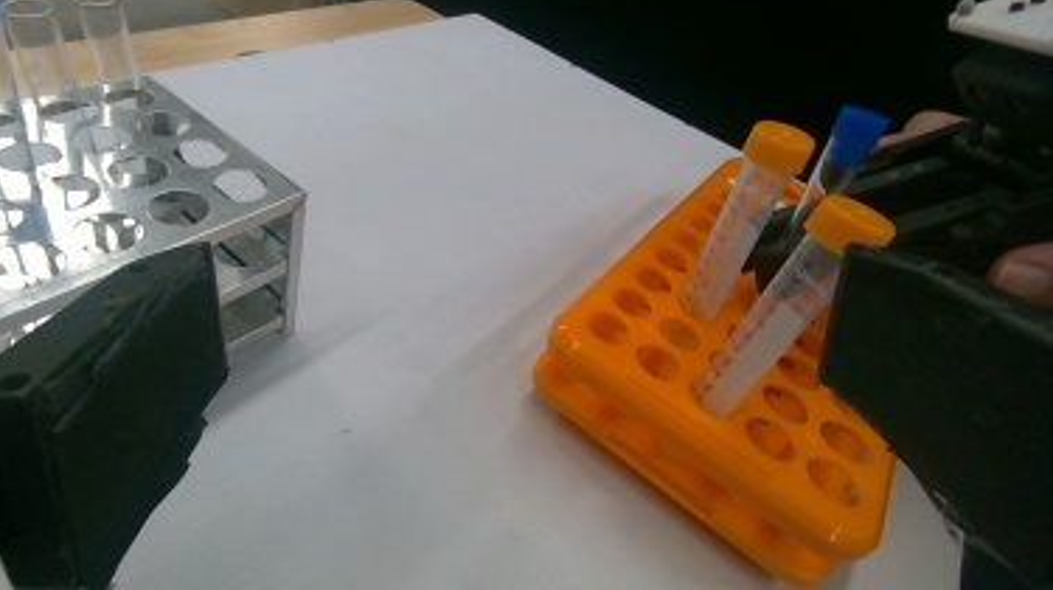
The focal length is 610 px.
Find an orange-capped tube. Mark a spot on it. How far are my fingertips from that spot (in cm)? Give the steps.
Where the fingertips would meet: pixel (511, 263), depth ≈ 11.2 cm
Orange-capped tube: pixel (843, 223), depth ≈ 17.3 cm
Forward = object depth - fingertip depth = 17.3 - 11.2 = 6.1 cm
Right of the fingertips ≈ 10.1 cm
Down from the fingertips ≈ -1.0 cm
Straight-line distance = √(forward² + right² + down²) = √(6.1² + 10.1² + (-1.0)²) = 11.8 cm
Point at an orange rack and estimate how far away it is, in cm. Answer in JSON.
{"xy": [779, 470], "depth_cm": 20.2}
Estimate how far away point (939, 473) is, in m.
0.07
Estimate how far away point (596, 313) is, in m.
0.24
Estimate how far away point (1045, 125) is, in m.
0.23
